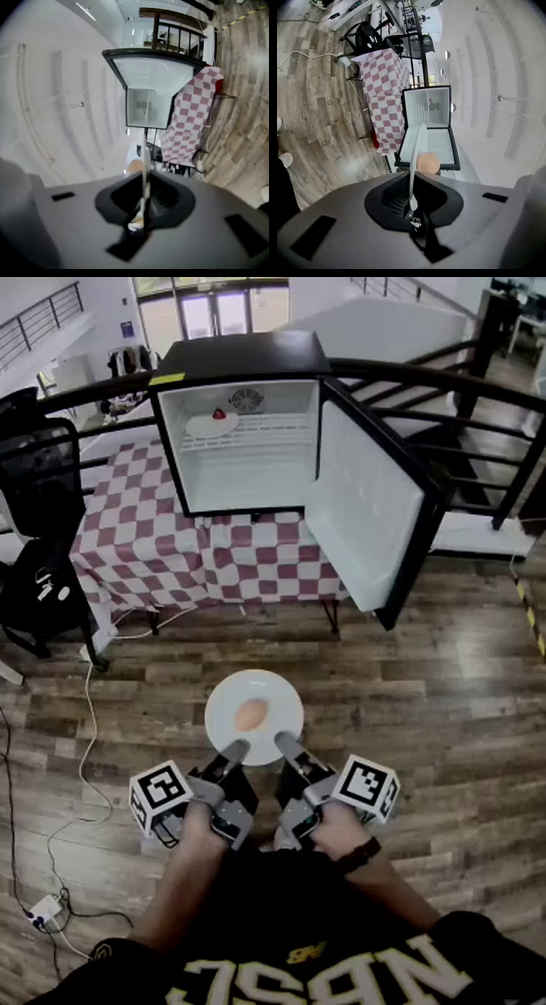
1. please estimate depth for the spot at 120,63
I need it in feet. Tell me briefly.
Roughly 1.0 ft from the viewpoint.
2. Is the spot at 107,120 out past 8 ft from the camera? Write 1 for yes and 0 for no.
1
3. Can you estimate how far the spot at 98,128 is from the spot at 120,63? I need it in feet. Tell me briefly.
~12.7 ft
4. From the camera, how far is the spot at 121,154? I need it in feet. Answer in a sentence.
The spot at 121,154 sits about 14.7 ft away.
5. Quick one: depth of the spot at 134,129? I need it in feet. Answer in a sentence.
It's 13.7 ft away.
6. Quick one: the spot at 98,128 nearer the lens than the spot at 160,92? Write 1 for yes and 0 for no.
0
